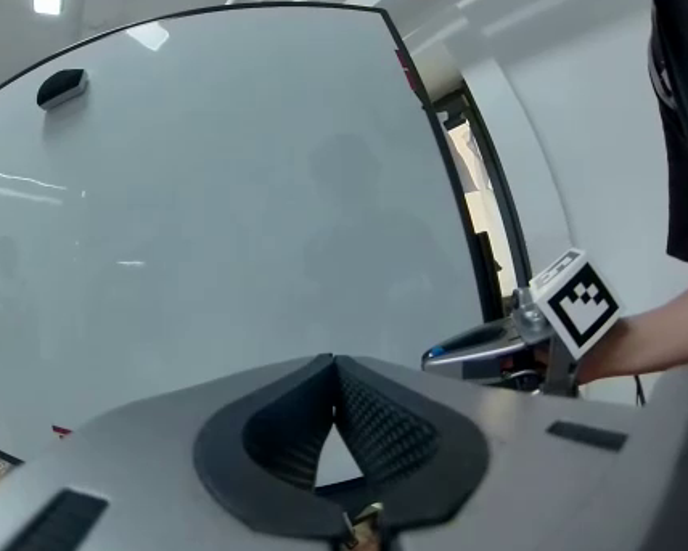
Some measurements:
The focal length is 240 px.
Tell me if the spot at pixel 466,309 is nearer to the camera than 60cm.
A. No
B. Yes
B
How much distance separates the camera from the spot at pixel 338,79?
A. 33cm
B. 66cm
A
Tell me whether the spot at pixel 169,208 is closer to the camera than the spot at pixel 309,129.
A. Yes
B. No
A
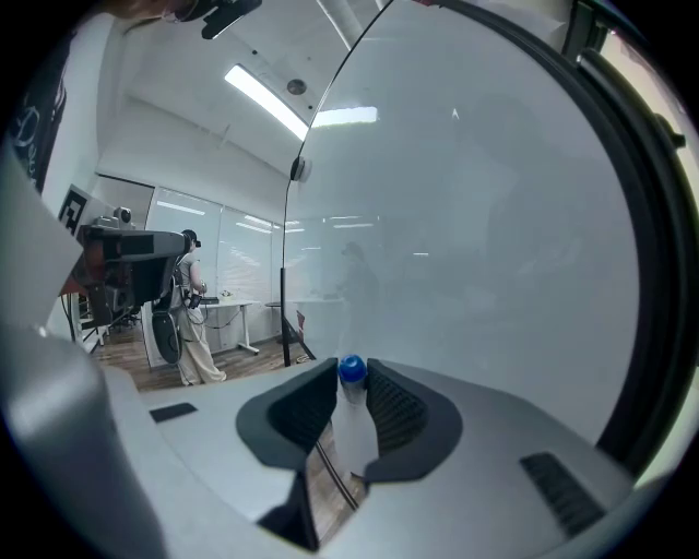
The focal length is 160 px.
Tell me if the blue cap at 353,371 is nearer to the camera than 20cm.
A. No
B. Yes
B
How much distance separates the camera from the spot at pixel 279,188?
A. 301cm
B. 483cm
A
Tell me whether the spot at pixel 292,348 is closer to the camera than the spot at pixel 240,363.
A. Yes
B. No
B
